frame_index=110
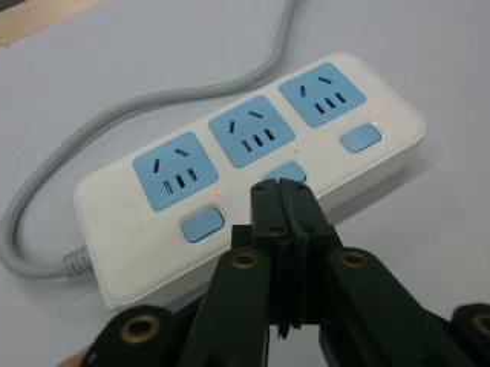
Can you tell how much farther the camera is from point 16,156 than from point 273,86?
about 1.5 in
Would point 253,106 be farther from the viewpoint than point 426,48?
no
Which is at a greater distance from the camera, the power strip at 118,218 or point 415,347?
the power strip at 118,218
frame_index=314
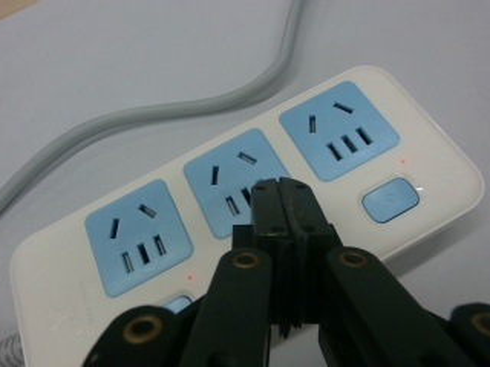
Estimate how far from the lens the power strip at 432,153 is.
about 4.6 in
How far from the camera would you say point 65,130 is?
about 7.3 in
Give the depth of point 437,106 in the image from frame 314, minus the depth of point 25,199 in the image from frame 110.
-1.5 in
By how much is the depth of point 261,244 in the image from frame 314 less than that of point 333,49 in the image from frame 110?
6.1 in
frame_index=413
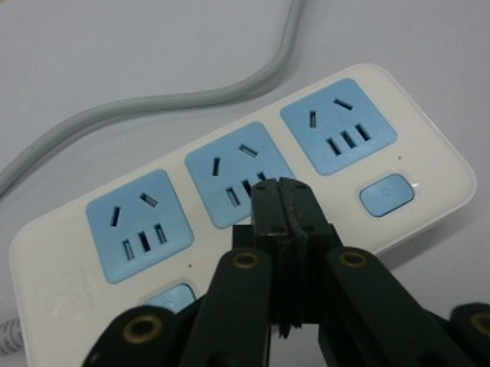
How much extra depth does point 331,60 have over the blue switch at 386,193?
about 2.6 in
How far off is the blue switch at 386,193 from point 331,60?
about 3.8 in
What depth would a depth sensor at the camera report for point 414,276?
about 5.3 in
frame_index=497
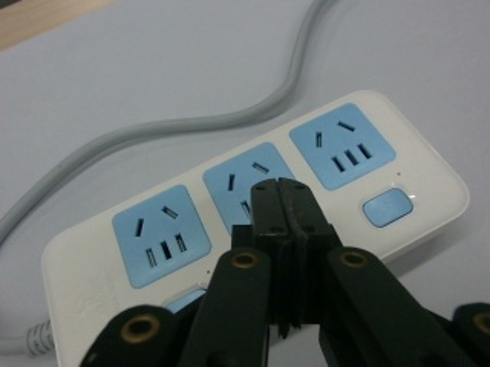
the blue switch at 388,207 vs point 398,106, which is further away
point 398,106
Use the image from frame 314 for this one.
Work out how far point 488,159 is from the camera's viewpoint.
about 5.7 in
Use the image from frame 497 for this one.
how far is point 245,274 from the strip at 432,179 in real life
about 3.9 in
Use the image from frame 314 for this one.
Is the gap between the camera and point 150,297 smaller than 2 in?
no
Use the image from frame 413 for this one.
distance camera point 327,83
about 5.5 in
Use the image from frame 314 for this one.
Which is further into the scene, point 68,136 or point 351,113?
point 68,136
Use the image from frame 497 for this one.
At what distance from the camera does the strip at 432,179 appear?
about 5.1 in
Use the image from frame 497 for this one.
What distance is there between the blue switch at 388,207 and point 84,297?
about 4.8 in
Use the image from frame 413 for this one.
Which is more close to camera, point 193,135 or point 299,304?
point 299,304
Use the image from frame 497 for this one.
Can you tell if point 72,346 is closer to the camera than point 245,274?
no
